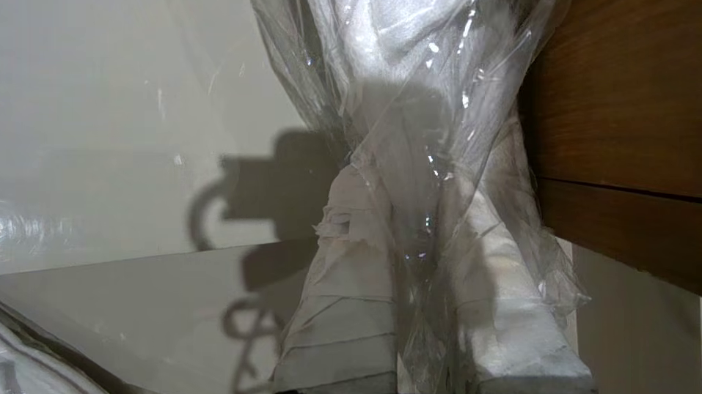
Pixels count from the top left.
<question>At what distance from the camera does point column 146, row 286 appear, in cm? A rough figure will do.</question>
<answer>39 centimeters.</answer>
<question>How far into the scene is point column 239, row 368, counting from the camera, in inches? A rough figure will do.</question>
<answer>16 inches.</answer>
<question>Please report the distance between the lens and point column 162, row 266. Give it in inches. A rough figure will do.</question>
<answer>15 inches.</answer>
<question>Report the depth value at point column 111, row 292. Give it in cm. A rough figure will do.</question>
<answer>39 centimeters.</answer>
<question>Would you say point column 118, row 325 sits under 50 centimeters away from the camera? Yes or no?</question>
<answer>Yes.</answer>
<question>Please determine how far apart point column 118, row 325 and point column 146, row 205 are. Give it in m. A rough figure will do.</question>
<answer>0.16 meters.</answer>
